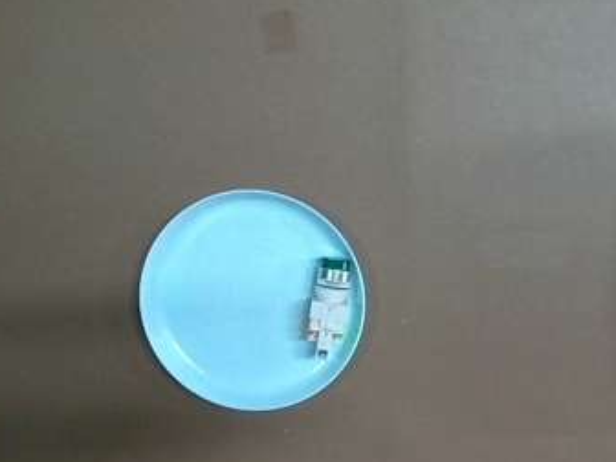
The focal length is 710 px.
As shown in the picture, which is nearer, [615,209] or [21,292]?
[615,209]

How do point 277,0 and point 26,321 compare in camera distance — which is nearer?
point 277,0

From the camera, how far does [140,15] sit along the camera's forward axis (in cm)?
58.7

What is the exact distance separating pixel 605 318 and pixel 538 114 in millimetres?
181

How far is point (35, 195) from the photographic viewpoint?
60.6cm

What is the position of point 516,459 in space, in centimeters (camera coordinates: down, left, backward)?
(20.3, -18.5, -60.2)

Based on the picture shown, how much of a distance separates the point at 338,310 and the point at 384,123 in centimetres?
15.5

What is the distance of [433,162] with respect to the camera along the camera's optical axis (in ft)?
1.912

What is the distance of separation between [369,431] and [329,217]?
191 millimetres

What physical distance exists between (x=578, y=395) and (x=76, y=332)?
0.437 meters

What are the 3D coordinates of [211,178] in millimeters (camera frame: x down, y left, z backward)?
(-41, 77, -595)

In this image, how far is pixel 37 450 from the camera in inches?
24.73

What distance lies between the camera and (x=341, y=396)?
607 millimetres

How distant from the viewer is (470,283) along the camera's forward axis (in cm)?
59.0

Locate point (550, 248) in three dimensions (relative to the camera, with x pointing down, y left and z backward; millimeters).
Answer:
(14, -203, -583)

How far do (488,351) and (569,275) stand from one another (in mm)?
93

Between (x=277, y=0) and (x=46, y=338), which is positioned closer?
(x=277, y=0)

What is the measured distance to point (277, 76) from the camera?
0.584 metres

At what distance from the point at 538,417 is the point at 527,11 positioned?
0.336 metres

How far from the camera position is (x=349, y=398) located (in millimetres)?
606

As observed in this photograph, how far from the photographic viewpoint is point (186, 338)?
0.604 metres
